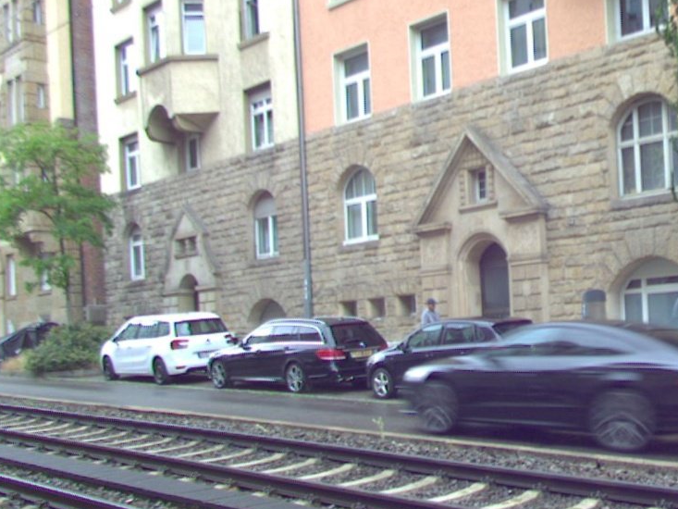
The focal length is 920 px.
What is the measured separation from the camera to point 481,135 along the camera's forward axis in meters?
21.6

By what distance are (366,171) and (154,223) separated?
11681mm

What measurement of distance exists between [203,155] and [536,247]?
48.6ft

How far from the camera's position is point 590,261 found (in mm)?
18938

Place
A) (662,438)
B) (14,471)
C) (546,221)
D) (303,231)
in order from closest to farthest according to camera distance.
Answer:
(662,438)
(14,471)
(546,221)
(303,231)

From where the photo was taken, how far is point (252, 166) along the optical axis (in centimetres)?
2947

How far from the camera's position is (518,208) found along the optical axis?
20.6 m

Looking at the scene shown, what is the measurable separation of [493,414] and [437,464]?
200cm

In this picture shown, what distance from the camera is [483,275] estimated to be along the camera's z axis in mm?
22370

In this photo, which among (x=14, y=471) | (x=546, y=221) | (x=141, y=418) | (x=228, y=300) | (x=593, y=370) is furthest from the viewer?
(x=228, y=300)

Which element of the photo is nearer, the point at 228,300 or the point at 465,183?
the point at 465,183

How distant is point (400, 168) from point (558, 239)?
5638 millimetres

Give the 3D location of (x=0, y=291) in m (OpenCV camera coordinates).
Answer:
(-14.64, 1.69, 45.32)

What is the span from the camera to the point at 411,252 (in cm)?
2351

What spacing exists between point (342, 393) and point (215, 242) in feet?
42.1

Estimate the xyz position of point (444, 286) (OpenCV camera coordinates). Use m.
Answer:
(2.54, 0.73, 22.24)

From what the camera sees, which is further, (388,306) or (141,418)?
(388,306)

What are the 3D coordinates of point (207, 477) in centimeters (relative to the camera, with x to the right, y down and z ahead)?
(-126, 216, 951)

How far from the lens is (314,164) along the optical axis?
2686cm

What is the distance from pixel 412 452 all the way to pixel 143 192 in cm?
2617

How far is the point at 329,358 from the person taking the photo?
18.4 meters

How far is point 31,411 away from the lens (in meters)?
17.9

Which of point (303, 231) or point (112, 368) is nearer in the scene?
point (112, 368)
